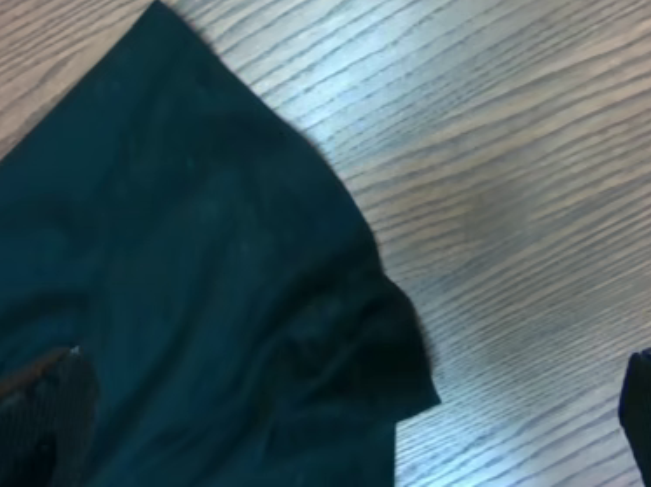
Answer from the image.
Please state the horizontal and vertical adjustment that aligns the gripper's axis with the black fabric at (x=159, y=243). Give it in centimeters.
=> Left: 10.9 cm, down: 9.2 cm.
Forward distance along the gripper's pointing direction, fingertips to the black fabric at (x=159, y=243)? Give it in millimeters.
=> Around 190 mm.
